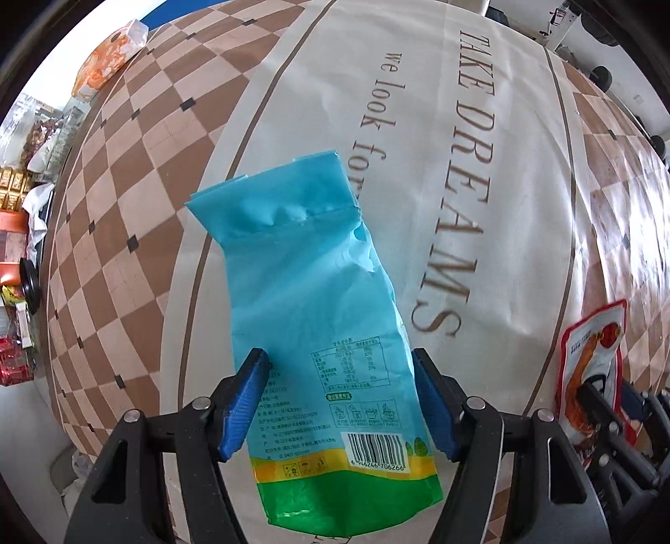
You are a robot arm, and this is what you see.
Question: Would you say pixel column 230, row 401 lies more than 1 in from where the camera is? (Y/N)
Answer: Y

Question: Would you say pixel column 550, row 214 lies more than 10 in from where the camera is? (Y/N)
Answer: N

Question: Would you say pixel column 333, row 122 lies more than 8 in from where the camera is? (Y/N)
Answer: N

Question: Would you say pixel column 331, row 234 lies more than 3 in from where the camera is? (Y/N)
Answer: Y

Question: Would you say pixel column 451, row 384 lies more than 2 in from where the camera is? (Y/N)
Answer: Y

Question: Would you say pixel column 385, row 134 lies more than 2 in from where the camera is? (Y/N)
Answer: Y

